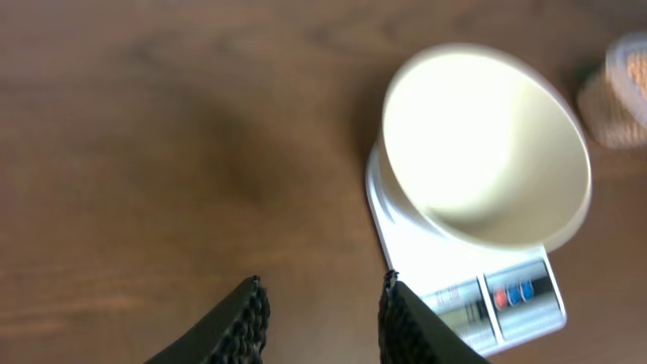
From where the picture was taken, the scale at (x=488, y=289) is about 29.0 centimeters away.
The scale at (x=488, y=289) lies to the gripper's right.
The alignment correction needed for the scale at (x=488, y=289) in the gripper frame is 14.5 centimeters right and 14.2 centimeters down.
